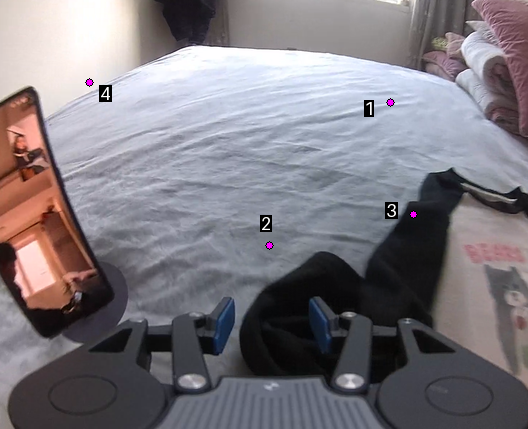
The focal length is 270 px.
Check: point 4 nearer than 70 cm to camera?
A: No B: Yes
A

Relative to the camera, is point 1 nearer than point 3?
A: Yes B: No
B

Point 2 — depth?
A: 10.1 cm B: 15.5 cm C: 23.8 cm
C

